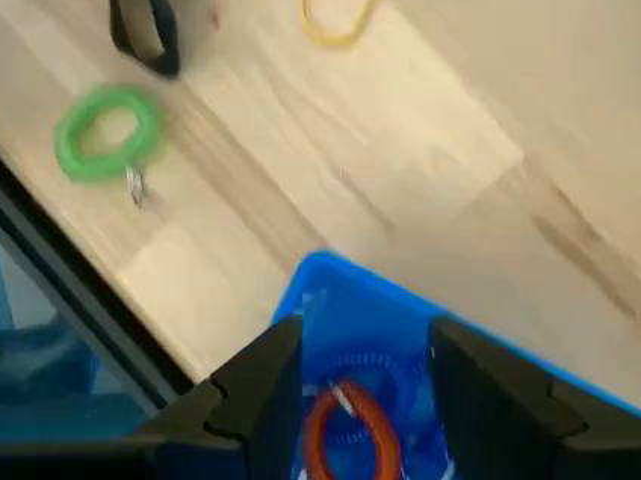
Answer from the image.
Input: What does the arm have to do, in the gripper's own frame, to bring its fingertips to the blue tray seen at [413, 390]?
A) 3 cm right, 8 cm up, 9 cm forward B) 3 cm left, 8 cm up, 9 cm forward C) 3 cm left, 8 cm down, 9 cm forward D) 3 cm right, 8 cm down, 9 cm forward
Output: D
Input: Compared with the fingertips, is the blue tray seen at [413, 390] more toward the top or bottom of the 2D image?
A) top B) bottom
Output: B
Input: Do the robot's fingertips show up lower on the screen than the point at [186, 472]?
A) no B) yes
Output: A
